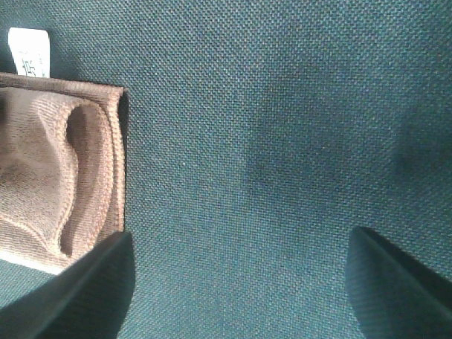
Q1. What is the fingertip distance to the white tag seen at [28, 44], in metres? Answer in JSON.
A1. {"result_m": 0.177}

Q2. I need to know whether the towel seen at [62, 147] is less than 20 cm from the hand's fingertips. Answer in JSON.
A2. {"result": true}

